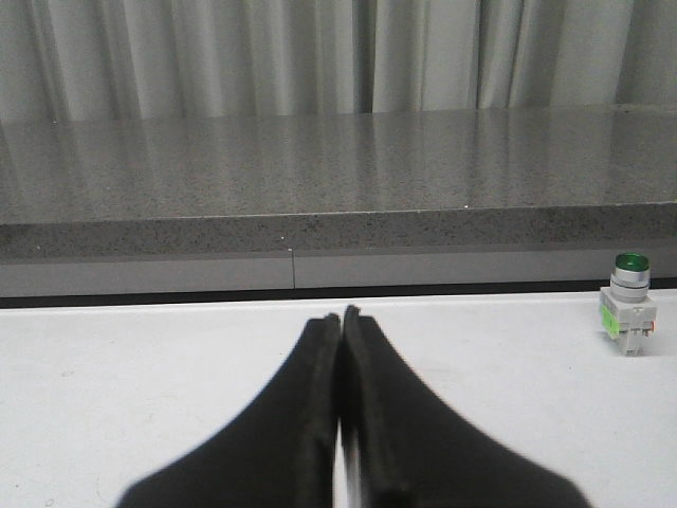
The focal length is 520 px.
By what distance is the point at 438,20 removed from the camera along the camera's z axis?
1018 millimetres

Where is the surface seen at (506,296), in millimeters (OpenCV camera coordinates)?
(170, 68, 531)

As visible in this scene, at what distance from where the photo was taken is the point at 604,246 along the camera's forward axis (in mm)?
517

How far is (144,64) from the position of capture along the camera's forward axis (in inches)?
41.36

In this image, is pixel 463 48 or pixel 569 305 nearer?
pixel 569 305

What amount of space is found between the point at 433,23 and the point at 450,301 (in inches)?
27.19

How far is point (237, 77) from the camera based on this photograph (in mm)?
1082

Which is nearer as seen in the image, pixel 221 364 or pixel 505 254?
pixel 221 364

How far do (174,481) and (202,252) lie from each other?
478 millimetres

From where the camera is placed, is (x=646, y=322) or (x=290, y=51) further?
(x=290, y=51)

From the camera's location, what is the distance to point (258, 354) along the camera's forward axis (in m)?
0.457

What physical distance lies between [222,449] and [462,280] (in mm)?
497

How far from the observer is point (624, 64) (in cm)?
108.2

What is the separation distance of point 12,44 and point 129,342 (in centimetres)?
86.0

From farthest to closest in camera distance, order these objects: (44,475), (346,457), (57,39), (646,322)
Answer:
1. (57,39)
2. (646,322)
3. (44,475)
4. (346,457)

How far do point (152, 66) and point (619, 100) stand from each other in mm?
975

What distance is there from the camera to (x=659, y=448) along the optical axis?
1.115 ft

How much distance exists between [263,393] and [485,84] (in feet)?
3.533

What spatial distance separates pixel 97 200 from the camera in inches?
22.59

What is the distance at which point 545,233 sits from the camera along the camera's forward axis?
50.7cm

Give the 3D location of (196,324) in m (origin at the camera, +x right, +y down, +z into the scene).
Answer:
(-0.140, 0.092, 0.508)

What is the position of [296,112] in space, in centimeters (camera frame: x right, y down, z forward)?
(-9.1, -25.0, 110.1)

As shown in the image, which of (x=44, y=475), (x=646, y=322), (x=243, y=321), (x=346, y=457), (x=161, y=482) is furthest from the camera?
(x=243, y=321)
